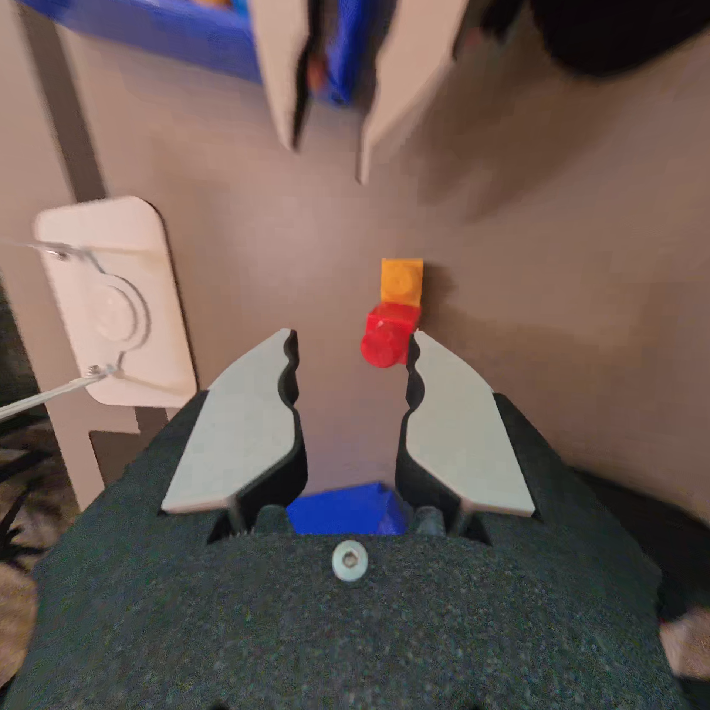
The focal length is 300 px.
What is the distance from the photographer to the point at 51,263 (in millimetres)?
338

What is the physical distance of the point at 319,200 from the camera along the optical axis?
263 millimetres

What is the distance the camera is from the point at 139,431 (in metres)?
0.385

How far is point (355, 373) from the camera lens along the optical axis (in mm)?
299

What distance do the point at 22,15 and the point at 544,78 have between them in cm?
45.9

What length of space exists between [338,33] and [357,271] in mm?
151

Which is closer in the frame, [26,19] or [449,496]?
[449,496]

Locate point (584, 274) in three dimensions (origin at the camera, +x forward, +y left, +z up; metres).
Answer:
(0.234, -0.180, 0.064)

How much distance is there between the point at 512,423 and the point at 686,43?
29.3 cm

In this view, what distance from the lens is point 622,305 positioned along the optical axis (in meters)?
0.234

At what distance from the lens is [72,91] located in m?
0.284

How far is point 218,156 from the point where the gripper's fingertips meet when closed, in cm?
24.7

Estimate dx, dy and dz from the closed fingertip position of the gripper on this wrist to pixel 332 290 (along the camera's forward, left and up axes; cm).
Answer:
(13.9, 2.0, 5.2)

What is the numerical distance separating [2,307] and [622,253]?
212.3cm

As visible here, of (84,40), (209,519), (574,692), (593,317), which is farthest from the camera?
(84,40)

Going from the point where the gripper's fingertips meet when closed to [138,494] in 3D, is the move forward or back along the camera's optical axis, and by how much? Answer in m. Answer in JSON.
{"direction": "back", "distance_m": 0.082}

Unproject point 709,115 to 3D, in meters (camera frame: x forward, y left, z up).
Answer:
(0.195, -0.232, 0.157)

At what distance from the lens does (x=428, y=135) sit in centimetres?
23.2

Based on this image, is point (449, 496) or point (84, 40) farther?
point (84, 40)

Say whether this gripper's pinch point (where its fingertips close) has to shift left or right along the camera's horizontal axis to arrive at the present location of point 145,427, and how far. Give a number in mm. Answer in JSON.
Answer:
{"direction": "left", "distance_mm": 267}

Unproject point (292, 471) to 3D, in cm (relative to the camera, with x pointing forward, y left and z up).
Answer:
(7.1, 1.5, -2.8)

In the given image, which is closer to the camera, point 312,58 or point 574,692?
point 574,692

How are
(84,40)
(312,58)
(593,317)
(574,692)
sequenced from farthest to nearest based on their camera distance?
(84,40), (593,317), (312,58), (574,692)

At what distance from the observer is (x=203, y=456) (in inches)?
2.76

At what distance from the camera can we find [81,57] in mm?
273

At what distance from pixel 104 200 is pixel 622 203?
1.526ft

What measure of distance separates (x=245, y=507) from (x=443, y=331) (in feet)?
0.780
